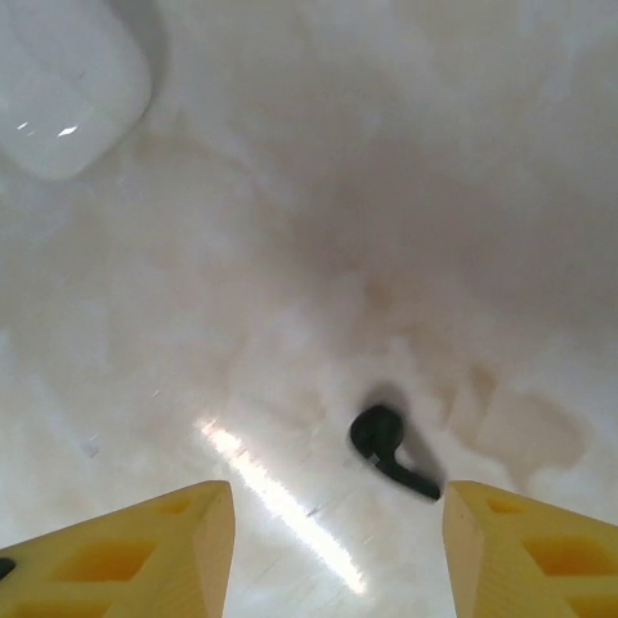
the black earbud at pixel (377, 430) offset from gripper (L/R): right 1 cm
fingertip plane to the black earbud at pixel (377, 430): 4 cm
